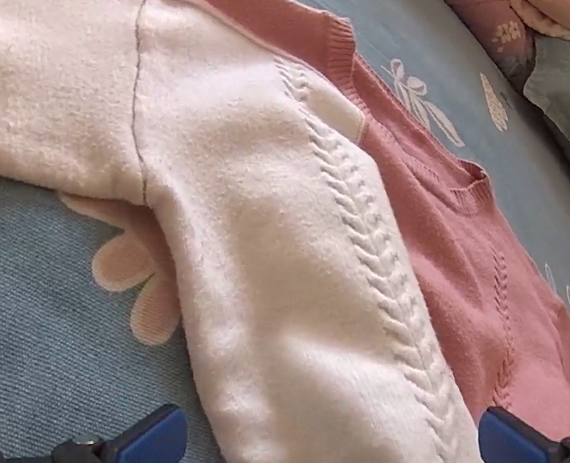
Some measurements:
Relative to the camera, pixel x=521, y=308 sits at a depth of 39.0 cm.
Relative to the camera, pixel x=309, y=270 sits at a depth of 22.0 cm.
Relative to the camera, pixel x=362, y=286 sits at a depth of 22.0 cm.
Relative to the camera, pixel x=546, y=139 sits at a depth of 87.1 cm.
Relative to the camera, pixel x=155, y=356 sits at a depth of 17.1 cm.
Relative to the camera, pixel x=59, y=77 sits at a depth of 17.8 cm.
